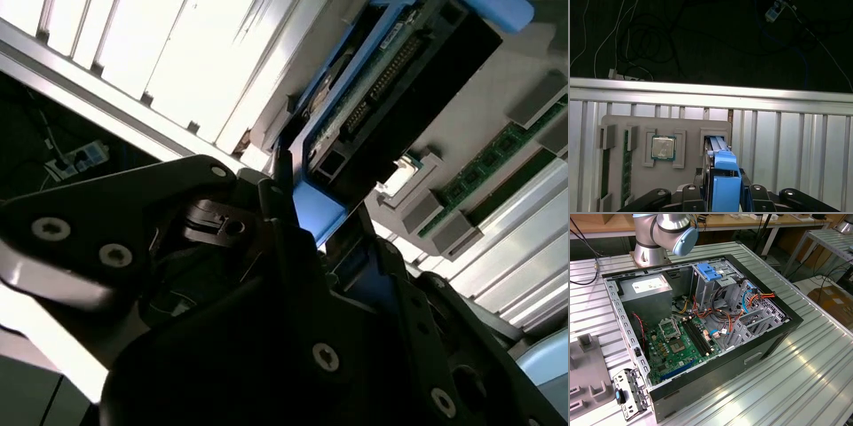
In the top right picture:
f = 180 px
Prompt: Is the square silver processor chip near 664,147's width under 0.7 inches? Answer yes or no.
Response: no

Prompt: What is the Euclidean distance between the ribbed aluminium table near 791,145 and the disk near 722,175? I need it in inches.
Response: 8.0 inches

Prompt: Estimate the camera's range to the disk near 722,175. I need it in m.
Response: 0.131 metres

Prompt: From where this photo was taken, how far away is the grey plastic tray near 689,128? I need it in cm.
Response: 27.8 centimetres

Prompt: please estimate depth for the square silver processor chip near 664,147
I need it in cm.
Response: 26.5 centimetres

